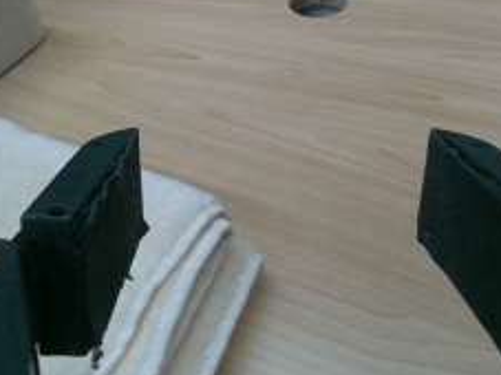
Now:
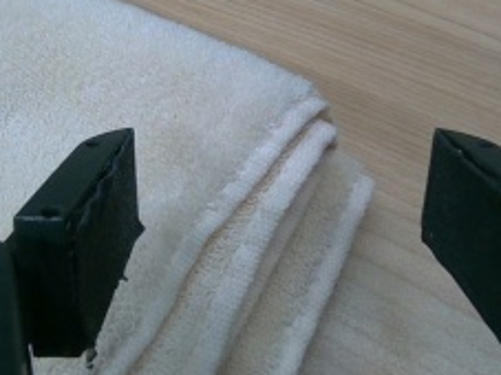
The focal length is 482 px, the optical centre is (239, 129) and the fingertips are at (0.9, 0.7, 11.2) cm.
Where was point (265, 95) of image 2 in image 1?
[187, 205]
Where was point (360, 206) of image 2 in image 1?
[253, 273]
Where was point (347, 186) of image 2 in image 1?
[244, 260]
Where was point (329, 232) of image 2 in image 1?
[233, 289]
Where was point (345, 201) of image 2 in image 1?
[243, 269]
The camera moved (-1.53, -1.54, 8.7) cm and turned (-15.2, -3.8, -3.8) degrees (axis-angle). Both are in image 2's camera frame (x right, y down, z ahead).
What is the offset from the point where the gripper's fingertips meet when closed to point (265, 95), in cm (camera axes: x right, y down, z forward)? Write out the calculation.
Same point in image 1: (187, 205)
Lens distortion: small
With the camera's turn undone = (187, 205) rotated by (15.2, 3.8, 3.8) degrees = (219, 74)
Parallax in x = 219 − 265 = -46 px
Pixels from centre = 219 − 239 = -20 px
Depth = (focal length × move right − pixels from centre × move ahead) ÷ parallax = (482 × (-1.53) − (-20) × 8.7) ÷ (-46) = (-737.46 − (-174)) ÷ (-46) = -563.46 ÷ (-46) = 12.2 cm
Right of the camera = (x − centre x) × depth ÷ focal length = (265 − 239) × 12.2 ÷ 482 = 0.7 cm
Down from the camera = (y − centre y) × depth ÷ focal length = (95 − 129) × 12.2 ÷ 482 = -0.9 cm
Offset = (right, down, depth) − fingertips = (0.7, -0.9, 12.2) − (0.9, 0.7, 11.2) = (-0.2, -1.6, 1.0) cm
Between the fingers? maybe
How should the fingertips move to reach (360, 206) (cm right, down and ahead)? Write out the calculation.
Same point in image 1: (253, 273)
Lens distortion: small
With the camera's turn undone = (253, 273) rotated by (15.2, 3.8, 3.8) degrees = (279, 143)
Parallax in x = 279 − 360 = -81 px
Pixels from centre = 279 − 239 = 40 px
Depth = (focal length × move right − pixels from centre × move ahead) ÷ parallax = (482 × (-1.53) − 40 × 8.7) ÷ (-81) = (-737.46 − 348) ÷ (-81) = -1085.46 ÷ (-81) = 13.4 cm
Right of the camera = (x − centre x) × depth ÷ focal length = (360 − 239) × 13.4 ÷ 482 = 3.4 cm
Down from the camera = (y − centre y) × depth ÷ focal length = (206 − 129) × 13.4 ÷ 482 = 2.1 cm
Offset = (right, down, depth) − fingertips = (3.4, 2.1, 13.4) − (0.9, 0.7, 11.2) = (2.5, 1.4, 2.2) cm
Between the fingers? no
